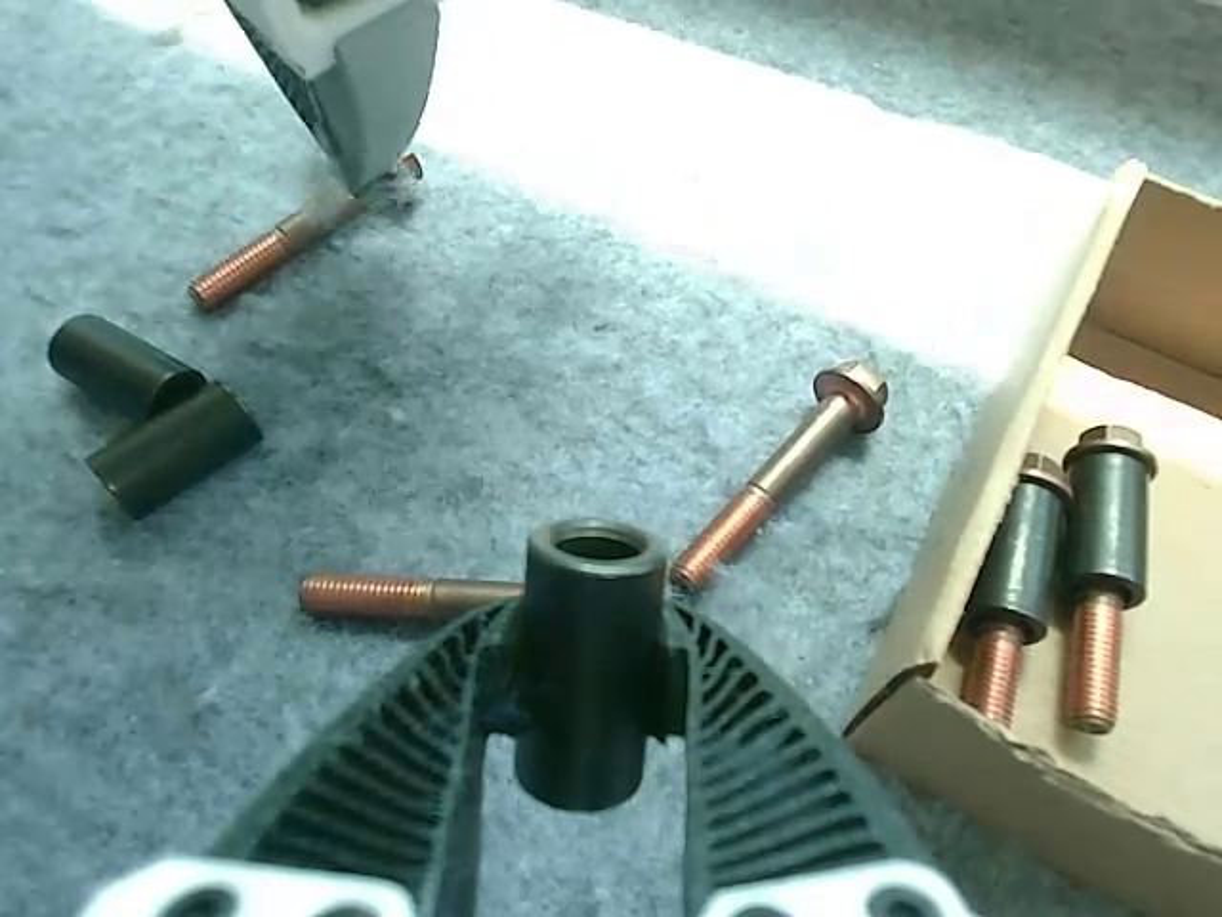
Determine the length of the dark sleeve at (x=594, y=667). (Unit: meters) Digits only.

0.04

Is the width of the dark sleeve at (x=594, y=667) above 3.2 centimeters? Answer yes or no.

No.

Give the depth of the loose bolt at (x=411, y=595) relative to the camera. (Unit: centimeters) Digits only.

19

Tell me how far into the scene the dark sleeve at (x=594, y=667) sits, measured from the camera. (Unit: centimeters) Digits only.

11

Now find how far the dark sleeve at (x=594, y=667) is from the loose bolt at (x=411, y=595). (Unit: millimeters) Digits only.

88

